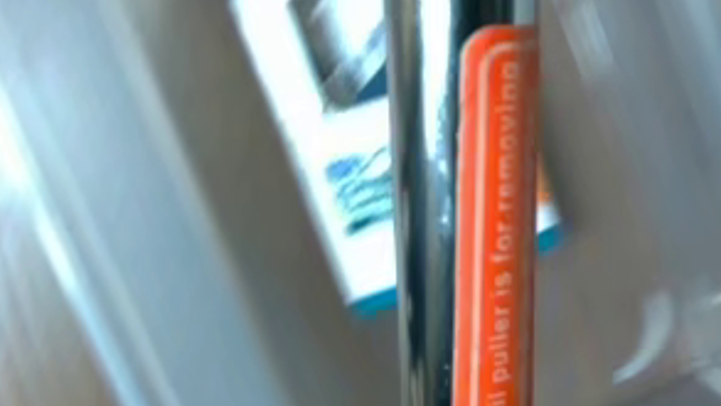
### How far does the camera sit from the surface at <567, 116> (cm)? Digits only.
29.7

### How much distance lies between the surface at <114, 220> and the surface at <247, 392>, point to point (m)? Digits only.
0.083

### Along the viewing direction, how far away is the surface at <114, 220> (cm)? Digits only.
31.2

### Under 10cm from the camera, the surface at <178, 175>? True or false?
False

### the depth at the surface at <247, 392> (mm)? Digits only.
318

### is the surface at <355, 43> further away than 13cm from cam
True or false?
True

